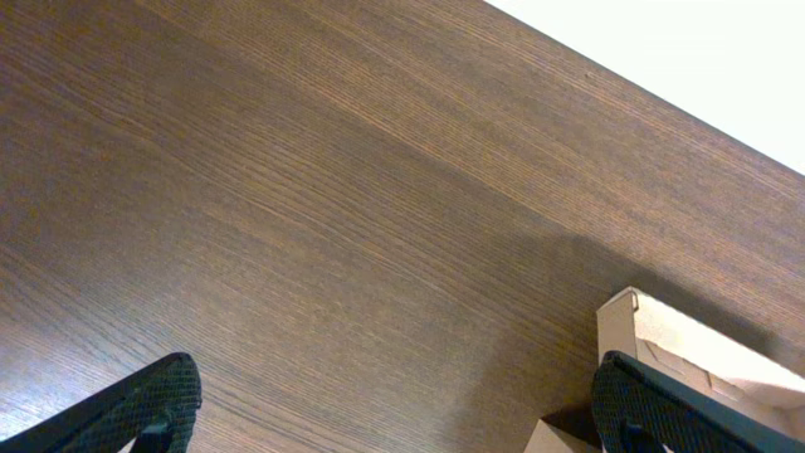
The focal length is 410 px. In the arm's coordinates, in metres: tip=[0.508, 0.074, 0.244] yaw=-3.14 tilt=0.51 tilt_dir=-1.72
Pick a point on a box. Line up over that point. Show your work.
Box: at (647, 331)
Going straight down, the gripper lands at: (377, 281)
Error right in the image ≈ 0.223 m
Error up in the image ≈ -0.038 m
Image right, in the arm's axes = (cos(yaw), sin(yaw)) = (cos(-3.14), sin(-3.14)) = (-1.000, -0.002)
Image up, in the arm's axes = (-sin(yaw), cos(yaw)) = (0.002, -1.000)
Move = error right * image right + error up * image up = 0.223 * (-1.000, -0.002) + (-0.038) * (0.002, -1.000) = (-0.223, 0.038) m
New position = tip + move = (0.508, 0.074) + (-0.223, 0.038) = (0.285, 0.112) m
Length of the move = sqrt((-0.223)^2 + 0.038^2) = 0.226 m
Lined up to begin with (within 0.02 m)? 0.226 >= 0.02, so no
